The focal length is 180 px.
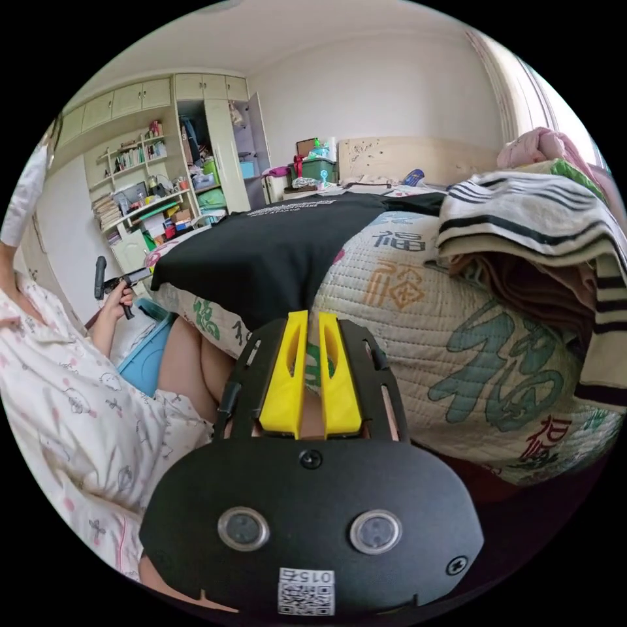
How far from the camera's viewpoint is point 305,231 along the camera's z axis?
45.2 cm

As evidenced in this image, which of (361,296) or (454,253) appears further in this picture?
(361,296)

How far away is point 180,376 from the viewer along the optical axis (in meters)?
0.613

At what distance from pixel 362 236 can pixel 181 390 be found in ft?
2.734

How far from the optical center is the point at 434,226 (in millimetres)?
441

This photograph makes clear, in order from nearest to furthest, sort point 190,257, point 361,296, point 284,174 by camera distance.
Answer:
1. point 361,296
2. point 190,257
3. point 284,174

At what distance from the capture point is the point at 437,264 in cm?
28.9

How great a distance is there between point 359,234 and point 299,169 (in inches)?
136.56

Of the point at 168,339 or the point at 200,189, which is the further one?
the point at 200,189

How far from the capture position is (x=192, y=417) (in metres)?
0.543

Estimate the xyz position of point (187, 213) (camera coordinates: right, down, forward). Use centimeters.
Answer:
(-251.1, -209.4, 279.0)

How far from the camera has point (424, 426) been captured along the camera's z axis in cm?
25.9

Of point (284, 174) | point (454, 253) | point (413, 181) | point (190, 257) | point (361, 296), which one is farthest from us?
point (284, 174)

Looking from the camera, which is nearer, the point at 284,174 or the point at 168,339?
the point at 168,339

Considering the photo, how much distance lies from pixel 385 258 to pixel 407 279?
0.075 metres

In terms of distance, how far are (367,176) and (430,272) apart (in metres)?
3.220

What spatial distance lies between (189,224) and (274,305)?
3.832 m

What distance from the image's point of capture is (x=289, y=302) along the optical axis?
346 mm

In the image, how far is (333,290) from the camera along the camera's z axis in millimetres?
336

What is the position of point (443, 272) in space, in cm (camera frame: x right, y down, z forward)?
(23.3, -8.4, 27.6)

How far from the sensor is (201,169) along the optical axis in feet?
8.654

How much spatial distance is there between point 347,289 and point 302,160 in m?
3.700

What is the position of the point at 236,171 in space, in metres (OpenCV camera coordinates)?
(-1.725, -3.277, 3.107)
